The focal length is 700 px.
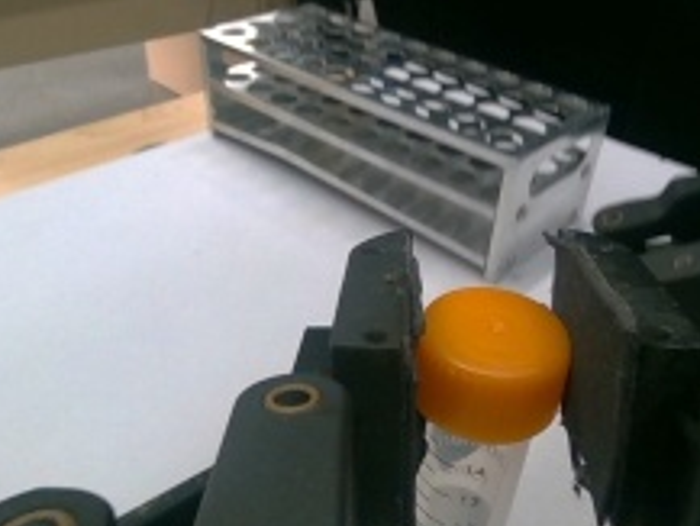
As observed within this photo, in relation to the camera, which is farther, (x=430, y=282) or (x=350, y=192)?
(x=350, y=192)

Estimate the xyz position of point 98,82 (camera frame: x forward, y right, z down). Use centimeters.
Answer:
(233.8, -79.9, -57.9)

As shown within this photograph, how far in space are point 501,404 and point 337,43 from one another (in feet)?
1.312

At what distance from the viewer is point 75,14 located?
5.007 feet

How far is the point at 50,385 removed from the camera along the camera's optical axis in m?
0.305

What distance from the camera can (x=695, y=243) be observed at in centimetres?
14.3

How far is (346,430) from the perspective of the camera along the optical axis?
0.230 ft

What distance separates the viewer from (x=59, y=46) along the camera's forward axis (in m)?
1.534

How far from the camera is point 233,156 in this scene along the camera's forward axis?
0.479 m

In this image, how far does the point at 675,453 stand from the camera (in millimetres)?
78

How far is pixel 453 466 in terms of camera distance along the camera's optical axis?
99 millimetres

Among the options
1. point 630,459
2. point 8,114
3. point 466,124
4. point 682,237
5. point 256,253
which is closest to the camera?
point 630,459

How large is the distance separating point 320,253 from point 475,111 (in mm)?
114

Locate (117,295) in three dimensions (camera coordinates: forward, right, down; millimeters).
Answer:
(356, -113, 16)

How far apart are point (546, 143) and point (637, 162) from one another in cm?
18.3

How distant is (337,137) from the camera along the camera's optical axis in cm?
41.5

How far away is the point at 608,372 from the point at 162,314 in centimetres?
28.9

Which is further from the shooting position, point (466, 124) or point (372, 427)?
point (466, 124)

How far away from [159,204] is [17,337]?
126mm

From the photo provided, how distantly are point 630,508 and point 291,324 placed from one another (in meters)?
0.267

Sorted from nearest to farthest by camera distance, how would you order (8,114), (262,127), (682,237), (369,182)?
(682,237) < (369,182) < (262,127) < (8,114)

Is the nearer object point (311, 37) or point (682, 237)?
point (682, 237)

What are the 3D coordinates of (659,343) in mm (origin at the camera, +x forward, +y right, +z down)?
(74, 34, 9)
